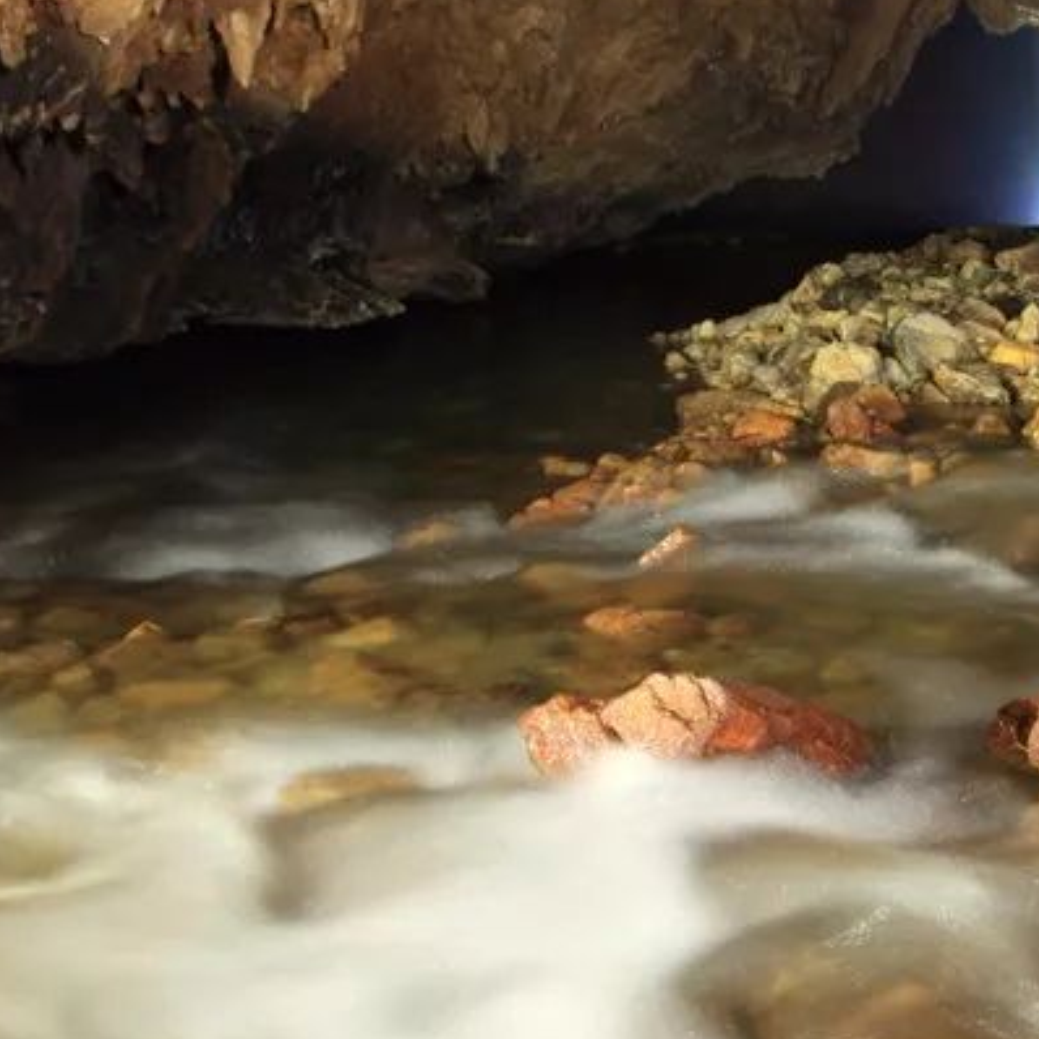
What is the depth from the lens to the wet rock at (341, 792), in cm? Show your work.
Edges: (275, 807), (421, 781)
Real span across the view ≈ 33.5 cm
Apparent span = √((421 - 275)² + (807 - 781)²) = 148 px
Focal length ≈ 1550 px
Distance = focal length × real span / apparent span = 1550 × 33.5 / 148 = 350.8 cm
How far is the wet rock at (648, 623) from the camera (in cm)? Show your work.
Edges: (581, 620), (697, 627)
Real span across the view ≈ 32.9 cm
Apparent span = √((697 - 581)² + (627 - 620)²) = 116 px
Distance = focal length × real span / apparent span = 1550 × 32.9 / 116 = 439.6 cm
